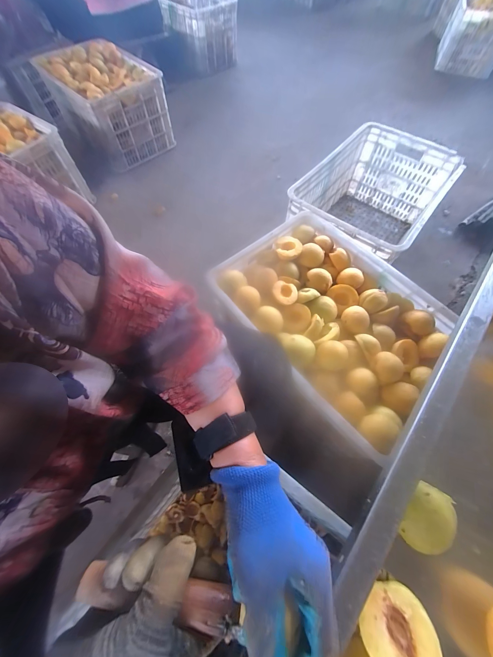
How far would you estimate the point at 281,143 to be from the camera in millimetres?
1273

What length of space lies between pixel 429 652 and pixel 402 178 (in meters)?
1.183

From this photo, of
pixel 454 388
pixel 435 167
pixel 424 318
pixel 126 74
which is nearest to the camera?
pixel 454 388

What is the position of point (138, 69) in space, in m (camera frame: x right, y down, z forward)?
(-0.445, -1.069, 1.030)

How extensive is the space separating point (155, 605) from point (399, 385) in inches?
19.23

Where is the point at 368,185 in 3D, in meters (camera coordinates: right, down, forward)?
(0.498, -0.583, 1.020)

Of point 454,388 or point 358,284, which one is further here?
point 358,284

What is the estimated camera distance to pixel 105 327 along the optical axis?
7.71 inches

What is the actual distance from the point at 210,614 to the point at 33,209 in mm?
284

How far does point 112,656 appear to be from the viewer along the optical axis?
145 mm

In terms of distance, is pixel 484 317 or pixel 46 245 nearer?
pixel 46 245

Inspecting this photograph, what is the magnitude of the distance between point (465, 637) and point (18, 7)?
84.16 inches

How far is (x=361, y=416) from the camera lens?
44.9cm

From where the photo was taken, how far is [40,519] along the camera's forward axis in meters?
0.216

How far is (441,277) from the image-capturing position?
3.039ft

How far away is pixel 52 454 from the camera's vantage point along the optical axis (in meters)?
0.210

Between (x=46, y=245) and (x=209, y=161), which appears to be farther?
(x=209, y=161)

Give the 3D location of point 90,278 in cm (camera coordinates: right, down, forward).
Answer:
(-11.1, -3.6, 17.8)

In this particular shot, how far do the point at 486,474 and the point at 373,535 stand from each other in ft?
0.592

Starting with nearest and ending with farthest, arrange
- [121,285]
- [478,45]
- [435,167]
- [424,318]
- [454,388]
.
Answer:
[121,285], [454,388], [424,318], [435,167], [478,45]

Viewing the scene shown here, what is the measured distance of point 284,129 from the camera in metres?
1.321

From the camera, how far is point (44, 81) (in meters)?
1.085

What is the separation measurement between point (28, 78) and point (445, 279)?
1901 mm
